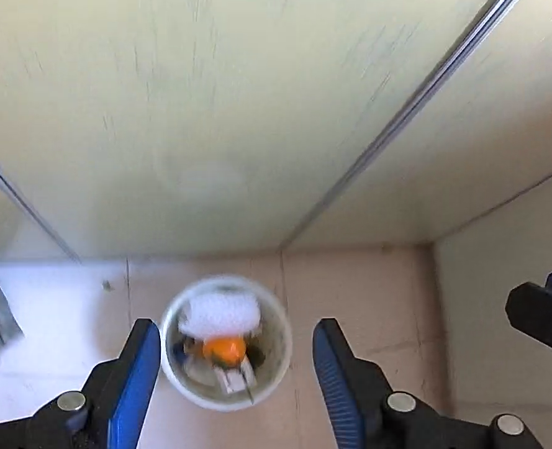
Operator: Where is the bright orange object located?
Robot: In the round white container.
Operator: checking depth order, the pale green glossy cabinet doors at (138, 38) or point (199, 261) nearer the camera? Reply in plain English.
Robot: The pale green glossy cabinet doors at (138, 38), by the look of it.
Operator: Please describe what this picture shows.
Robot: A round white container holding several items, including something white and something orange, stands on a tiled floor before pale, glossy panels, with black and blue gripper fingers in the foreground.
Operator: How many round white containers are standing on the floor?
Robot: One.
